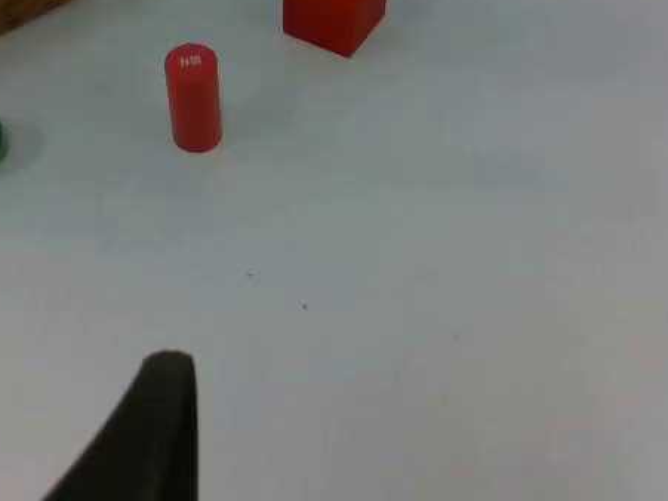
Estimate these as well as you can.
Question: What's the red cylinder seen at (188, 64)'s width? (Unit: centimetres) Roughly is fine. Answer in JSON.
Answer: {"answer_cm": 3}

